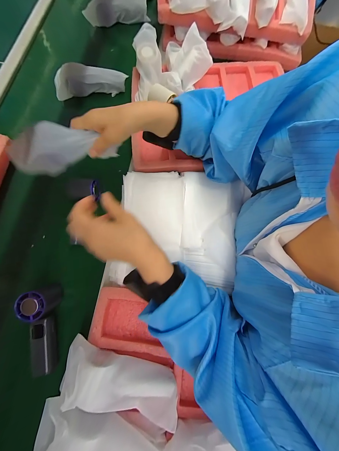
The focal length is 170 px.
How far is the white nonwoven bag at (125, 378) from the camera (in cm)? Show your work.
Edge pixels: (65, 371), (177, 394)
Actual size ~ 18.1 cm
Apparent size = sqrt((177 - 65)**2 + (394 - 371)**2) = 114 px
Distance from the camera = focal length * actual size / apparent size = 170 * 18.1 / 114 = 27.0 cm
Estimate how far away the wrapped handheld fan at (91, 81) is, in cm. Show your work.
Edge pixels: (54, 83), (128, 76)
Actual size ~ 20.7 cm
Apparent size = sqrt((128 - 54)**2 + (83 - 76)**2) = 74 px
Distance from the camera = focal length * actual size / apparent size = 170 * 20.7 / 74 = 47.6 cm
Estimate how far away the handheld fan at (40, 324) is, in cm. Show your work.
Edge pixels: (28, 292), (50, 373)
Actual size ~ 16.2 cm
Apparent size = sqrt((50 - 28)**2 + (373 - 292)**2) = 84 px
Distance from the camera = focal length * actual size / apparent size = 170 * 16.2 / 84 = 32.8 cm
